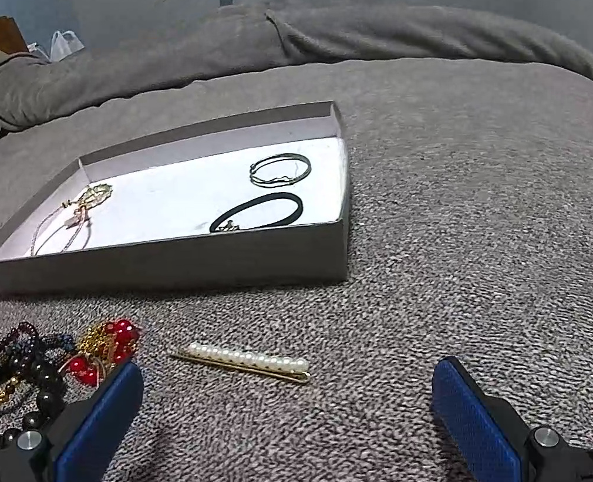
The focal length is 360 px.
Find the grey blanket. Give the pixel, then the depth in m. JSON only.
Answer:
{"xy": [493, 243], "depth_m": 0.182}

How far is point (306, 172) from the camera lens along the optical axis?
10.81 inches

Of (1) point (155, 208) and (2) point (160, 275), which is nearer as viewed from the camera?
(2) point (160, 275)

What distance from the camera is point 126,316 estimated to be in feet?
0.606

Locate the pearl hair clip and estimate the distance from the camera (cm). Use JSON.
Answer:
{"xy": [250, 360], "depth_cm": 14.3}

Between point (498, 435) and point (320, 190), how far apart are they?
0.671 ft

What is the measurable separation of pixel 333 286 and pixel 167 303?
91 millimetres

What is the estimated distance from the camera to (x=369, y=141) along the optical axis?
1.030ft

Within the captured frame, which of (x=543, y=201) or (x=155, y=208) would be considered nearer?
(x=543, y=201)

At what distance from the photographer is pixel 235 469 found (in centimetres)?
10.4

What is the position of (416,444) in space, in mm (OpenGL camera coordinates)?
(41, -68, -103)

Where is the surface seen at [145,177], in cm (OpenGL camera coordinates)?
(-15.2, 6.6, -33.9)

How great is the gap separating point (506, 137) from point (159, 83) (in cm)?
70.1

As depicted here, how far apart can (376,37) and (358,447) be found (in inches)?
28.31

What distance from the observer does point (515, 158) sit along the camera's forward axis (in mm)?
260

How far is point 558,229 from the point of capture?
0.181 metres

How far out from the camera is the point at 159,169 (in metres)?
0.344

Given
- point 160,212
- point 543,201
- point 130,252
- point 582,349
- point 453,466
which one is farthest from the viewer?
point 160,212

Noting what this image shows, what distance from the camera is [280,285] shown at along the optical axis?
0.182 m
